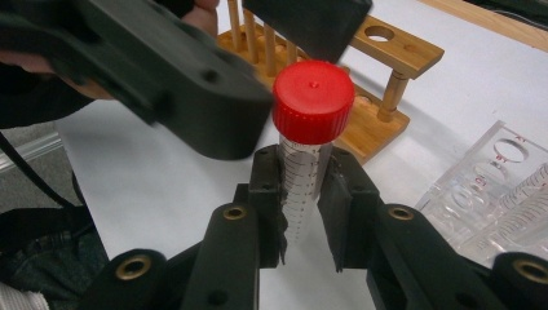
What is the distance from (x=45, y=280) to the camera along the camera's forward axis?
0.248 metres

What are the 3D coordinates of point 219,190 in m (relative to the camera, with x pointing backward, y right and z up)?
(-0.236, -0.046, -0.030)

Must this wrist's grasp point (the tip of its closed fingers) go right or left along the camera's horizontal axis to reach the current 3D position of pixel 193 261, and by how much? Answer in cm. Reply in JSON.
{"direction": "left", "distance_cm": 2.8}

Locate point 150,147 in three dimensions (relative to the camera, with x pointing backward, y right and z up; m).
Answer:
(-0.265, -0.116, 0.006)

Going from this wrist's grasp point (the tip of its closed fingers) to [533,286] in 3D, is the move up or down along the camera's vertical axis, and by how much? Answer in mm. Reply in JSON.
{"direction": "down", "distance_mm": 18}

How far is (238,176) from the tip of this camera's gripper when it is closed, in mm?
138

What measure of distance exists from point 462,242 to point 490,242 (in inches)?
0.71

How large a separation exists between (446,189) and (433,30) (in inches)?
12.33

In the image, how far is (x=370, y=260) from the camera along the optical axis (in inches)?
3.05

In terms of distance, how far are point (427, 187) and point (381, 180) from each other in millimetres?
37

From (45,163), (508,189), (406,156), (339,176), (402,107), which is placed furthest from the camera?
(45,163)

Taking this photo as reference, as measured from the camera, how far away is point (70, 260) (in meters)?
0.267

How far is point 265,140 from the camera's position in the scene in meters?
0.270

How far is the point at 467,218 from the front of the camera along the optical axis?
0.143m

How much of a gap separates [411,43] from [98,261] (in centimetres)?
33.5

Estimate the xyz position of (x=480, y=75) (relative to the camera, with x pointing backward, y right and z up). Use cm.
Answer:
(-31.6, 23.4, 9.0)

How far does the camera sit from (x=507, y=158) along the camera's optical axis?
0.538 ft

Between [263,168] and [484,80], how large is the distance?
33.7 centimetres

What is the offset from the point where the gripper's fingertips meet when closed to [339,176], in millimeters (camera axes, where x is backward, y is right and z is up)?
(29, 11, 0)

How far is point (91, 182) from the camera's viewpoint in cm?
24.3

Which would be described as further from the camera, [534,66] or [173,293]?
[534,66]

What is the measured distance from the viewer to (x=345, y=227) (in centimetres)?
7.7

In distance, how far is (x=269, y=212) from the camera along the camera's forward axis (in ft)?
0.247

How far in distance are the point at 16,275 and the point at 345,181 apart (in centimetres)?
32.1

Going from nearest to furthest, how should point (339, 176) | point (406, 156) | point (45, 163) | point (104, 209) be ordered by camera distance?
point (339, 176) < point (104, 209) < point (406, 156) < point (45, 163)

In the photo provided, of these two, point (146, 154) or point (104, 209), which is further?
point (146, 154)

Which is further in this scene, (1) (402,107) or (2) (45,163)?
(2) (45,163)
